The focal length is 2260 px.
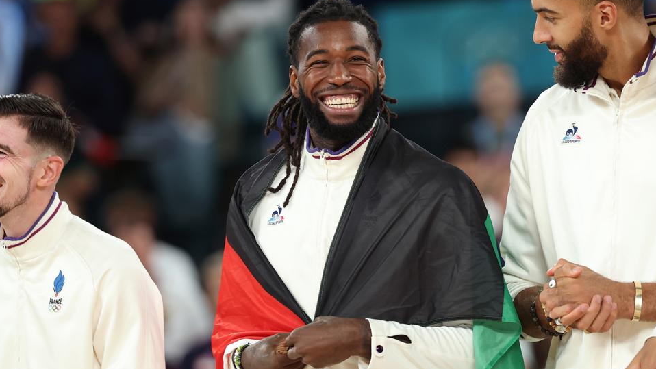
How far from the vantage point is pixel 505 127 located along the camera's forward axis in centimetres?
1634

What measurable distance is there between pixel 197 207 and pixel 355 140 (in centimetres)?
1168

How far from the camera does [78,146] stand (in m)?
18.5

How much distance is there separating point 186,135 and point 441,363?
12.5m

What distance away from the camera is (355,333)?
6710mm

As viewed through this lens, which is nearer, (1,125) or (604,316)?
(604,316)

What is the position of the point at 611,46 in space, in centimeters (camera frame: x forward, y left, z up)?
(730, -92, 45)

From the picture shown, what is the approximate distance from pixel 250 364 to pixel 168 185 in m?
12.0

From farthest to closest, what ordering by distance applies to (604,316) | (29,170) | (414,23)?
1. (414,23)
2. (29,170)
3. (604,316)

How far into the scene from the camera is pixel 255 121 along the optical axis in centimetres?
1942

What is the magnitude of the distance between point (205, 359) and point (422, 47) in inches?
138

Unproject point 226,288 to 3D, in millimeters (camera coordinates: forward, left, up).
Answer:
(7714, 348, -356)

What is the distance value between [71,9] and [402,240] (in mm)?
13287

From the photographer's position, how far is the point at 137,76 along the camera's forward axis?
66.7 ft

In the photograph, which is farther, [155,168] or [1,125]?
[155,168]

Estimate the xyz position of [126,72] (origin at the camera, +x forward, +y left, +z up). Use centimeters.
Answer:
(2020, 180, 100)

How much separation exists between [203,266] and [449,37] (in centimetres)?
290

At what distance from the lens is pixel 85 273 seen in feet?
25.4

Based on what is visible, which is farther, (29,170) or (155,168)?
(155,168)

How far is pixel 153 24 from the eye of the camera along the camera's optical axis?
68.0ft

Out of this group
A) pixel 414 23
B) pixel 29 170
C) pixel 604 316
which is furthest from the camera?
pixel 414 23

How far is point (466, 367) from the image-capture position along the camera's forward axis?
6.92 metres

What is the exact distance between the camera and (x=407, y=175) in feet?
24.2
